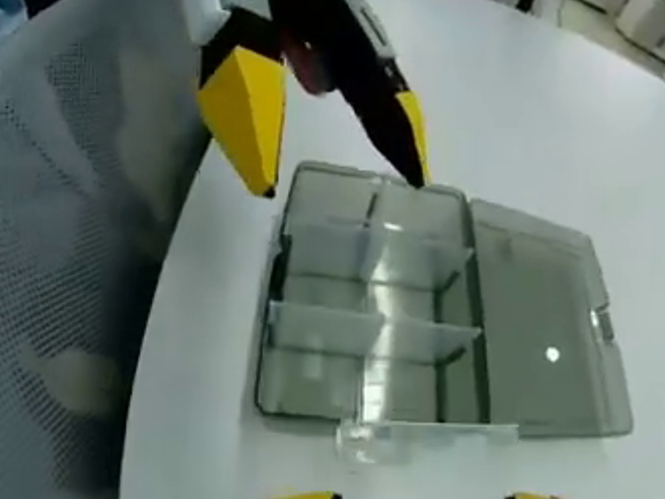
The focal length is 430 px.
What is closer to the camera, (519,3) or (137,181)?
(137,181)

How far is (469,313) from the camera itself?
0.791ft

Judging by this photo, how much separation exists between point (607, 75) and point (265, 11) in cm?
74.0

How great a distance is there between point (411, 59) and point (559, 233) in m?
0.294

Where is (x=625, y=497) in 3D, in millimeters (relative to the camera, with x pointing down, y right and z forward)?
(173, 200, 206)

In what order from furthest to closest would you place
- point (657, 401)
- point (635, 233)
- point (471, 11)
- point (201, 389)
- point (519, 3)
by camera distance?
point (519, 3), point (471, 11), point (635, 233), point (657, 401), point (201, 389)

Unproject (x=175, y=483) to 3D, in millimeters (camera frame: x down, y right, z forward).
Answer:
(122, -93, 196)

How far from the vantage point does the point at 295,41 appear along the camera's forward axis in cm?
22.3

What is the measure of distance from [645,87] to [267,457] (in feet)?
3.007

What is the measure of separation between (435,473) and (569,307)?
0.151 meters

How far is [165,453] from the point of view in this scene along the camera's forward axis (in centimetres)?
20.5

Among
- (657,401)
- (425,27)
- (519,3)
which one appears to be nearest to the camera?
(657,401)

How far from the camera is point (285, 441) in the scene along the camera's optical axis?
218mm

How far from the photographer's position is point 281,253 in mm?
238

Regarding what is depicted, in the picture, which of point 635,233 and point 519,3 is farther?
point 519,3

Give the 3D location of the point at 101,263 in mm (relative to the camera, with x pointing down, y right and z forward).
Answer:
(4, -165, 269)

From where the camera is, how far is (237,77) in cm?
12.6

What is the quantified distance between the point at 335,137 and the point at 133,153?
172 millimetres

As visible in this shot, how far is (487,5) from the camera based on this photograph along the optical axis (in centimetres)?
67.1

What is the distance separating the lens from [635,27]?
3130 millimetres

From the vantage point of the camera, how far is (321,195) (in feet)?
0.926

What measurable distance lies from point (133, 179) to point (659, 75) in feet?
14.562

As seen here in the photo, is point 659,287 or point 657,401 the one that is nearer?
point 657,401
